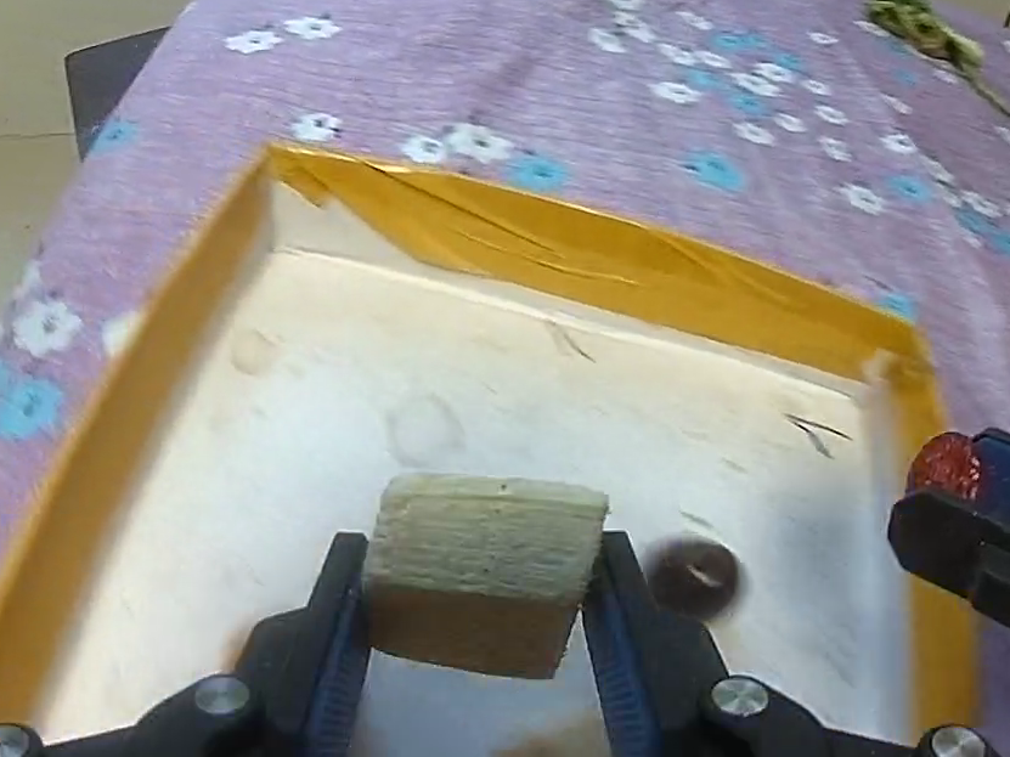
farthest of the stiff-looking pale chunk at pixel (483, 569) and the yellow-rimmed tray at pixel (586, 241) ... The yellow-rimmed tray.
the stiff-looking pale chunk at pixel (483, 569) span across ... 3.1 cm.
